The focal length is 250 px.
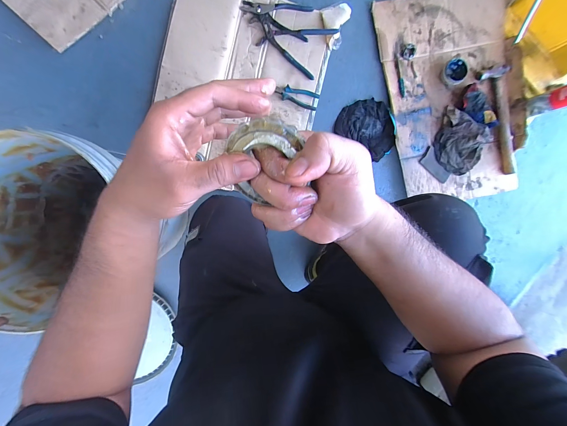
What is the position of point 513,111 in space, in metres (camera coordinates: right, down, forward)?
(0.778, -0.340, 0.841)

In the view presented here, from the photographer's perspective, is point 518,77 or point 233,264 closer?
point 233,264

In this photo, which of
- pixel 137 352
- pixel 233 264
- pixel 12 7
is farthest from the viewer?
pixel 12 7

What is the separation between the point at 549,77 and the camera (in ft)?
2.887

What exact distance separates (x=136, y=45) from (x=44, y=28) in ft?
0.797

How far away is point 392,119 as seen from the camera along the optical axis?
778 millimetres

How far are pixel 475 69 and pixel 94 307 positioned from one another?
114.8 centimetres

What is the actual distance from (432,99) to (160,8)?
0.877 meters

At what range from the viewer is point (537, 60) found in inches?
33.82

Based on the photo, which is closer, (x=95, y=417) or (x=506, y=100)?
(x=95, y=417)

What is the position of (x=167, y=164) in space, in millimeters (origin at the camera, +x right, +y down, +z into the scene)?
(-86, -36, 184)

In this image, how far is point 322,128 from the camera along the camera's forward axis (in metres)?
0.775

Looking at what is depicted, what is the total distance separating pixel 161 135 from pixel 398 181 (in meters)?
0.759

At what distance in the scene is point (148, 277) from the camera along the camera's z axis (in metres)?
0.258

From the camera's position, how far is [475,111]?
0.799m

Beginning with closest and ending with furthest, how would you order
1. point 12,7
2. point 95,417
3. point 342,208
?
point 342,208 → point 95,417 → point 12,7

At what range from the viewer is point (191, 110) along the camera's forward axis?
0.191 metres

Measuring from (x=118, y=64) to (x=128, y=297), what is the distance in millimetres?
773

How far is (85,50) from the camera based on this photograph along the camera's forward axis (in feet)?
2.322

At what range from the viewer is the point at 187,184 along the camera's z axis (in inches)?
7.18

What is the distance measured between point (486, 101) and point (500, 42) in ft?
0.741

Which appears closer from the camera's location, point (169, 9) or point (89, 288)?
point (89, 288)

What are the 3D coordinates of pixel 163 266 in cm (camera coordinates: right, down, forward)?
(-36.2, 16.2, 74.8)
